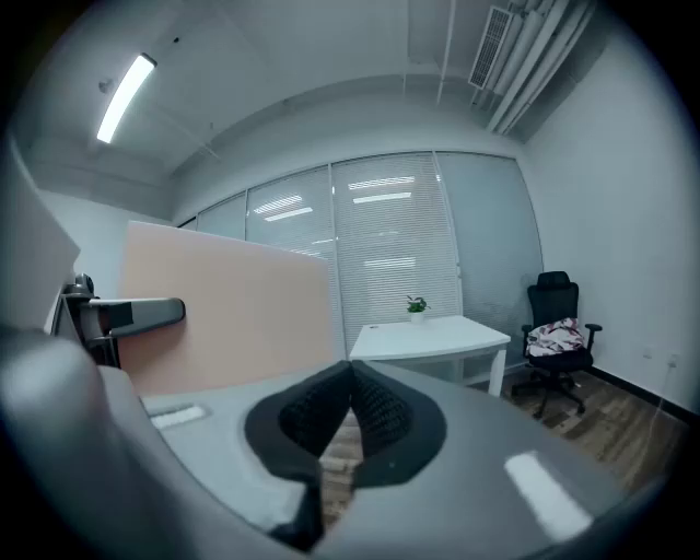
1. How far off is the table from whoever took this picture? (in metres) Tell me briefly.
The depth of the table is 0.85 metres.
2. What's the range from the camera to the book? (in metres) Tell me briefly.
I can't answer that: there isn't a book in the photo.
